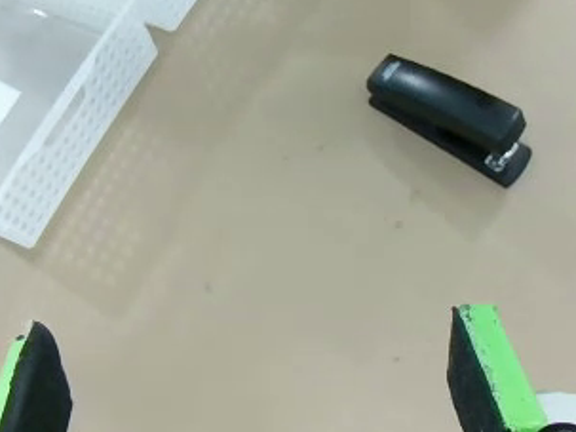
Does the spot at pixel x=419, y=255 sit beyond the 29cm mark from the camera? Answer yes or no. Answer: Yes.
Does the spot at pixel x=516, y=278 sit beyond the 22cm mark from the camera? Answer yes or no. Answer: Yes.
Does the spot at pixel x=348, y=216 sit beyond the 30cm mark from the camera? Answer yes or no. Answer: Yes.
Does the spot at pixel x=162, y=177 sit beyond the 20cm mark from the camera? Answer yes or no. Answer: Yes.
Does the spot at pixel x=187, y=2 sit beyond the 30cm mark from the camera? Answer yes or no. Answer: Yes.
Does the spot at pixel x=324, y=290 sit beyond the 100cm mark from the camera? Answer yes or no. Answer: No.
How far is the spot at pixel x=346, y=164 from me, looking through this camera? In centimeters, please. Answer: Roughly 47.8cm.
